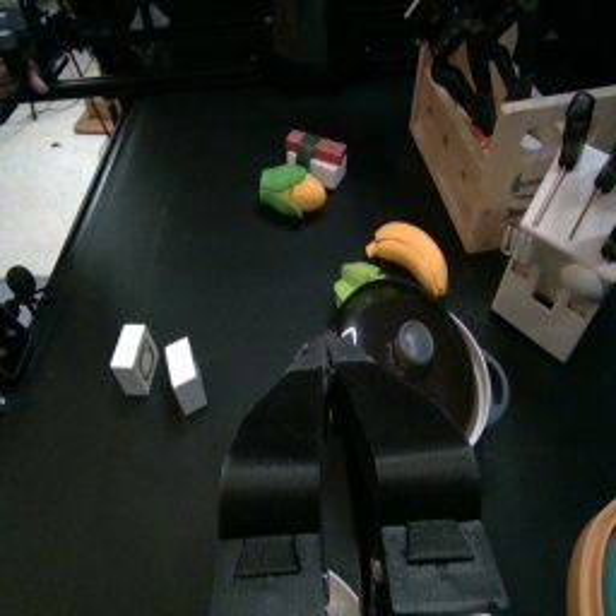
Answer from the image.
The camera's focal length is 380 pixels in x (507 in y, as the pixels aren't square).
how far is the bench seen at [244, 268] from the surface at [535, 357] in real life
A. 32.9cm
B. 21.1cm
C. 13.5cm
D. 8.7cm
A. 32.9cm
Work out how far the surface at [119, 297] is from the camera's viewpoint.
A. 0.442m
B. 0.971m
A. 0.442m
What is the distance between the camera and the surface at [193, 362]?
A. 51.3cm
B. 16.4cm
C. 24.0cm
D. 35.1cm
D. 35.1cm
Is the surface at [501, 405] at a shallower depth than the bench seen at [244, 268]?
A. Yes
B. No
A. Yes
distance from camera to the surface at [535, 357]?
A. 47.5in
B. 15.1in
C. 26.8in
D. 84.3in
B. 15.1in
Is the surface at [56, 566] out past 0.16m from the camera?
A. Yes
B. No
A. Yes
